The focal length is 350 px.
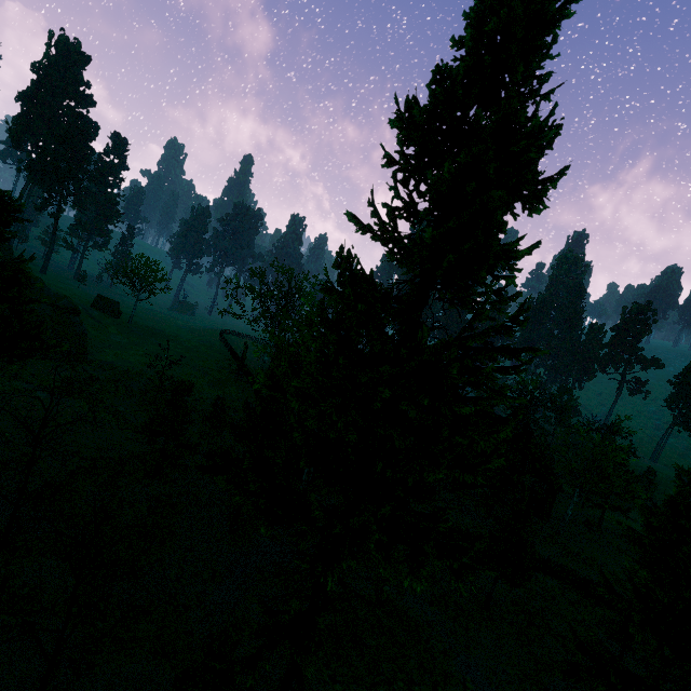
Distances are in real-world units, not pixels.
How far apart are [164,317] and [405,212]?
250ft

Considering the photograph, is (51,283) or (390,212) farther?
(51,283)

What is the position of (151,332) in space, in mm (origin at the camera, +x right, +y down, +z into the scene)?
(-29835, -2078, 53188)

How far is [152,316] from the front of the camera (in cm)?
7112

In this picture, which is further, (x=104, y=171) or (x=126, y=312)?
(x=104, y=171)

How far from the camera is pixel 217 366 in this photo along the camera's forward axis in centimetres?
4812

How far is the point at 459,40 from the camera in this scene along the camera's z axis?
9.40 m

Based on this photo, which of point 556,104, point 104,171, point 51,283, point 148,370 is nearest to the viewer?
point 556,104

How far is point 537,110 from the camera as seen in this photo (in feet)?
30.5

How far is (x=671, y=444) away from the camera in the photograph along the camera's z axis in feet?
253

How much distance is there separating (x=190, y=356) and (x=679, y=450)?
329 ft

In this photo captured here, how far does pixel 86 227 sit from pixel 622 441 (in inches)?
5049

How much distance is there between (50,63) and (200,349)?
60913 millimetres

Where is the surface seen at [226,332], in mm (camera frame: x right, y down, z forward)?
(-25596, -2896, 74125)

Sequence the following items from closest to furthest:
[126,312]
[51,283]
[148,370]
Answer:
[148,370], [51,283], [126,312]

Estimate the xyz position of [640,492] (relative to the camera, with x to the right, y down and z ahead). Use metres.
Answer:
(24.65, 12.30, 28.84)

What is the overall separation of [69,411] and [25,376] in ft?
16.6

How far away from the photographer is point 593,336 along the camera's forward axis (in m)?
79.5

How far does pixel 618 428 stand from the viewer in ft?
189

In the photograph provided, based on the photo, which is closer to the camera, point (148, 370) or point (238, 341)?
point (148, 370)

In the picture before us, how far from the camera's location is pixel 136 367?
3581 cm

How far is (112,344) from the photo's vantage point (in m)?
39.8

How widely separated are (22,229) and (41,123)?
23935mm
